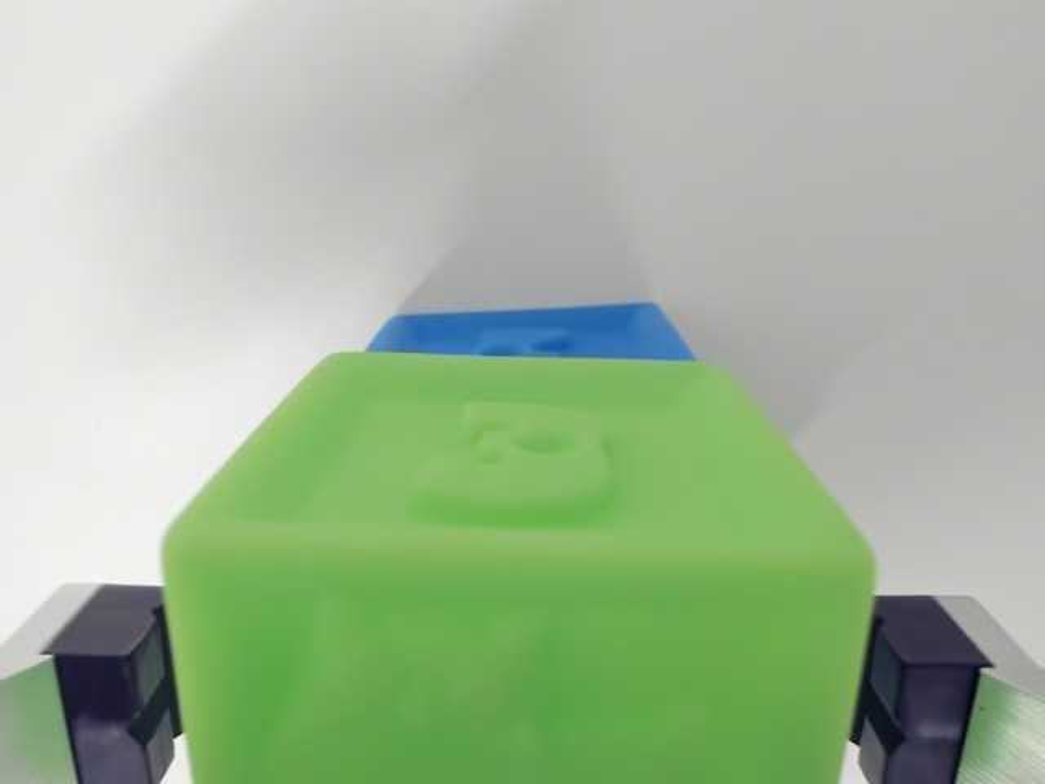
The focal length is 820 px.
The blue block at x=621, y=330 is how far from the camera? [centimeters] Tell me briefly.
From the lens, the blue block at x=621, y=330 is about 14.9 cm away.

